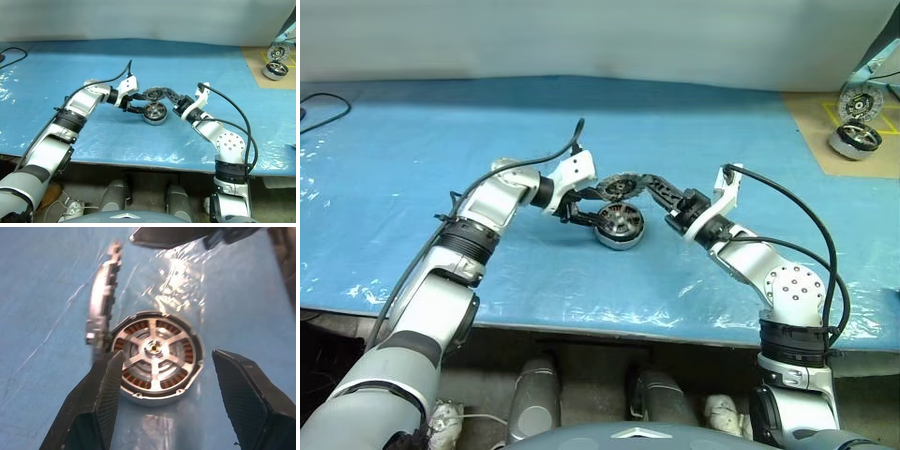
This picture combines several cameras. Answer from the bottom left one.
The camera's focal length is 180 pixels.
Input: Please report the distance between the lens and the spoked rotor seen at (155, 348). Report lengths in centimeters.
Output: 17.5 cm, roughly.
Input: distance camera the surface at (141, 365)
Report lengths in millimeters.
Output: Estimated at 168 mm.
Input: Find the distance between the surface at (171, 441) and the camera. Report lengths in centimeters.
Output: 15.7 cm, roughly.
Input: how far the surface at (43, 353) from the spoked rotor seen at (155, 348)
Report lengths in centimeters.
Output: ~12.4 cm
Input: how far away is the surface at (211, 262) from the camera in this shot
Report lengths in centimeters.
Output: Somewhere near 30.0 cm.
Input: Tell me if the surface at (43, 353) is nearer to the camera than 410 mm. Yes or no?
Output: yes
